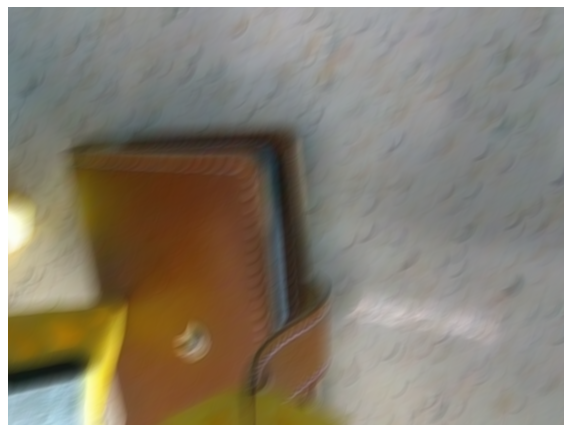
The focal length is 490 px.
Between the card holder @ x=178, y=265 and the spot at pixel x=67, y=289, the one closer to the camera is the card holder @ x=178, y=265.
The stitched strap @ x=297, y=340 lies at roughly 117 millimeters from the camera.
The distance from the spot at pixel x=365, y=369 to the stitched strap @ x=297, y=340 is 41 millimeters.
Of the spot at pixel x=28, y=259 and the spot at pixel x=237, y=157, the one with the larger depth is the spot at pixel x=28, y=259.
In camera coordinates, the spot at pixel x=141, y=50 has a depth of 143 millimeters.
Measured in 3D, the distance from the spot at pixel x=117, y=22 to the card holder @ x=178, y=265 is 76 millimeters.
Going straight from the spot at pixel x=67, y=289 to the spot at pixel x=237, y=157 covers 110 millimeters.
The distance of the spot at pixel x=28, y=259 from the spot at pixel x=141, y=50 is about 97 millimeters.
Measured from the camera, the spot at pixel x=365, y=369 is 148 millimeters away.
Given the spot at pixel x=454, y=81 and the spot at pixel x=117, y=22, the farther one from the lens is the spot at pixel x=117, y=22.
